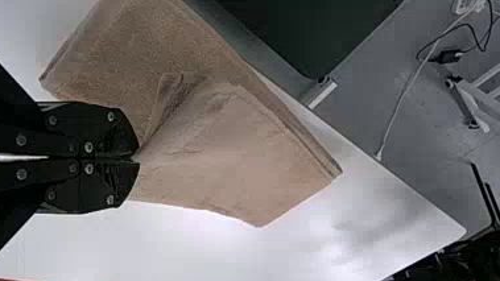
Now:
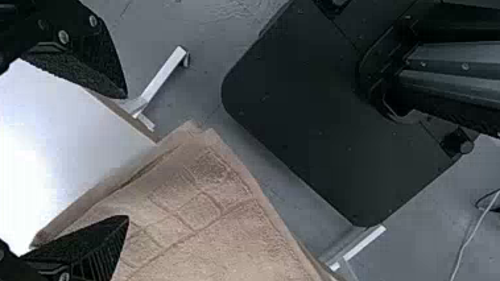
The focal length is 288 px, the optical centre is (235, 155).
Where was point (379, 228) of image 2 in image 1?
[331, 85]
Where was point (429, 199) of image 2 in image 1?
[377, 55]
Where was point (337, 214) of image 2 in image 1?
[294, 76]
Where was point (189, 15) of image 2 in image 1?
out of view
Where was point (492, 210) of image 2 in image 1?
[430, 60]
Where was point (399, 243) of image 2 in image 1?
[348, 99]
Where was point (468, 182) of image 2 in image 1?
[413, 35]
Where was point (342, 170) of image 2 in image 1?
[293, 22]
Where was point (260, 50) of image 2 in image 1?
out of view
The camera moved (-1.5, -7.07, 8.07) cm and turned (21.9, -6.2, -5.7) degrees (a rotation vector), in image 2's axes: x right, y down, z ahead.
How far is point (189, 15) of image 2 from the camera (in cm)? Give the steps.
In image 1: out of view, so can't triangulate
Depth by eye: about 94.0 cm
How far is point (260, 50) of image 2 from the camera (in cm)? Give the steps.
In image 1: out of view, so can't triangulate
Depth by eye: about 65.5 cm
